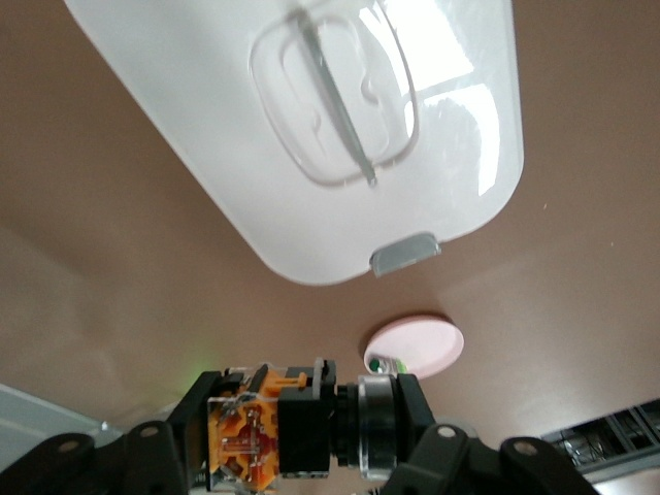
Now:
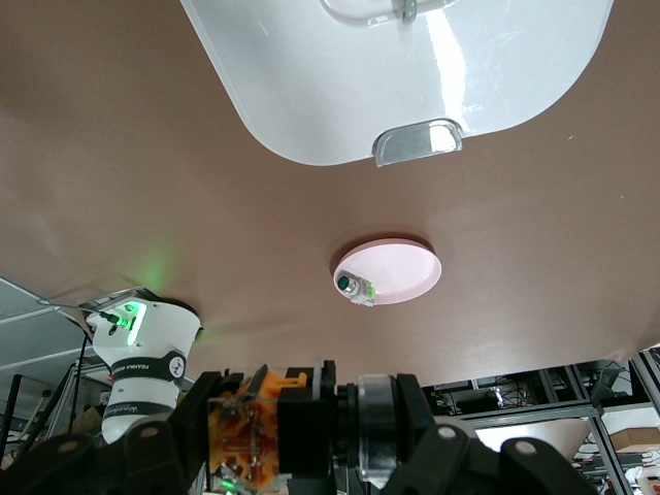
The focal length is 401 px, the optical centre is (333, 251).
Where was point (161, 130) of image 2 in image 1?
[196, 264]
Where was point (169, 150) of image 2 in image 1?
[204, 278]
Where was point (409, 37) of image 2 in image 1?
[378, 187]
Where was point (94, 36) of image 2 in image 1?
[140, 207]
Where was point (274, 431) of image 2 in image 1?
moved
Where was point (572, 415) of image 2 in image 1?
[655, 463]
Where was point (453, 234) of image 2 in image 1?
[466, 303]
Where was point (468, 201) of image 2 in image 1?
[471, 273]
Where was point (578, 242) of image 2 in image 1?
[587, 290]
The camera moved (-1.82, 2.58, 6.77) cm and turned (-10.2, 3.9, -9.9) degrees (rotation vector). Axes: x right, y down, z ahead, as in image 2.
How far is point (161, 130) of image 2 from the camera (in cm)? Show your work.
Same point in image 1: (196, 264)
Lens distortion: small
With the camera's turn undone = (196, 264) rotated by (10.2, -3.9, 9.9) degrees = (168, 165)
Shift in y = 165 - 130 = 35 px
Pixels from centre = 165 - 251 = -86 px
Depth = (focal length · move down - pixels from centre · move ahead) / shift = (401 · 2.58 - (-86) · 6.77) / 35 = (1034.58 - (-582.22)) / 35 = 1616.8 / 35 = 46.2 cm
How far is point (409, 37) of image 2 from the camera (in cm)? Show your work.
Same point in image 1: (378, 187)
Lens distortion: small
With the camera's turn undone = (378, 187) rotated by (10.2, -3.9, 9.9) degrees = (369, 119)
Shift in y = 119 - 37 = 82 px
Pixels from centre = 119 - 251 = -132 px
Depth = (focal length · move down - pixels from centre · move ahead) / shift = (401 · 2.58 - (-132) · 6.77) / 82 = (1034.58 - (-893.64)) / 82 = 1928.22 / 82 = 23.5 cm
